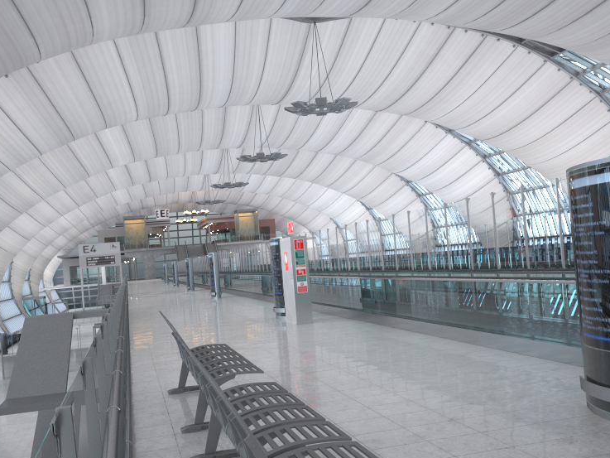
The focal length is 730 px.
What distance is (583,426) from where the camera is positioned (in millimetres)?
5103

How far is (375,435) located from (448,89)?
43.9 metres

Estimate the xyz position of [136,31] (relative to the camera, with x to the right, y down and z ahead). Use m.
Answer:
(-6.83, -8.02, 30.18)

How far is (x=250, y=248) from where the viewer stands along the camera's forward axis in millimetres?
37229

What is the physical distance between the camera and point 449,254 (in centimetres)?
1420

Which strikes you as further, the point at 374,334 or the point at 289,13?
the point at 289,13

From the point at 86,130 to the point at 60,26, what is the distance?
19337 millimetres

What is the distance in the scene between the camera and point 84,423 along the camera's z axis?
95.7 inches

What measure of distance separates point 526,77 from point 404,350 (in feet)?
130

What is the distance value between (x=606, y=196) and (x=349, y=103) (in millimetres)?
34892

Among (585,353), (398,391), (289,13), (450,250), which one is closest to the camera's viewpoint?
(585,353)

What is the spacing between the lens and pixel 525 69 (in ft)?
148

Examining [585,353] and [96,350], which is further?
[585,353]

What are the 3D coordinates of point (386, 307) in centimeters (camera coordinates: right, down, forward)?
(151, 145, 1345)

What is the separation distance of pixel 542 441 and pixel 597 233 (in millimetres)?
1527

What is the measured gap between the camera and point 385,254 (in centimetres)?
1780

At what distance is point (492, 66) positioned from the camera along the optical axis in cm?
4508

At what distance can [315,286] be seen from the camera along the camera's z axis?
1852cm

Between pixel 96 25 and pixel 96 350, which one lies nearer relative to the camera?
pixel 96 350

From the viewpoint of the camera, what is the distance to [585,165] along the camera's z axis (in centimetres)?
529

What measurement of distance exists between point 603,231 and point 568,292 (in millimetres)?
2848

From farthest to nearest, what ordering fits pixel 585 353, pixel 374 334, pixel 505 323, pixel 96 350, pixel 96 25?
pixel 96 25
pixel 374 334
pixel 505 323
pixel 585 353
pixel 96 350

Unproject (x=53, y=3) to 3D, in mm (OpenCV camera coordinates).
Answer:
(-8369, -7497, 24929)
